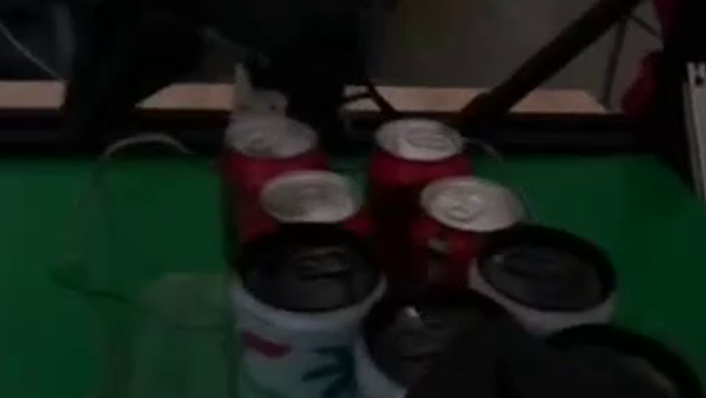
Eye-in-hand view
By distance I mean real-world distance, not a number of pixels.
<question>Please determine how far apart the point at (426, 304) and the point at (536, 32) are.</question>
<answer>138.4 in</answer>
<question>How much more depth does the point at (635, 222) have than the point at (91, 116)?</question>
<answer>8.7 in</answer>
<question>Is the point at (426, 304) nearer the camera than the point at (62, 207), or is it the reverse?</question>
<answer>the point at (426, 304)</answer>
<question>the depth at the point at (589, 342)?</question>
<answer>8.9 in</answer>
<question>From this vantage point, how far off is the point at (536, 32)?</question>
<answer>138.2 in</answer>
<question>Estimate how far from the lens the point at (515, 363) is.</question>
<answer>3.3 in</answer>
